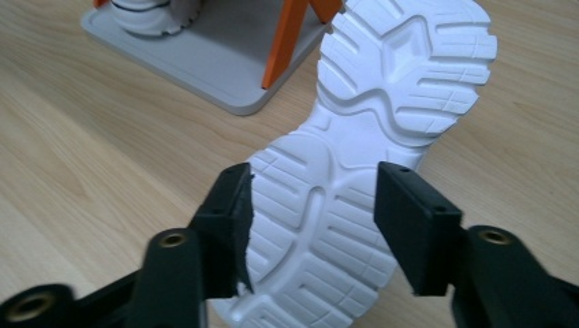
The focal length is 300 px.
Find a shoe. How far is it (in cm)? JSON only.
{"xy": [149, 17], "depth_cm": 29.6}
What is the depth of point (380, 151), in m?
0.157
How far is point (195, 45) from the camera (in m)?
0.308
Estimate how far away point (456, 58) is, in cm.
14.6
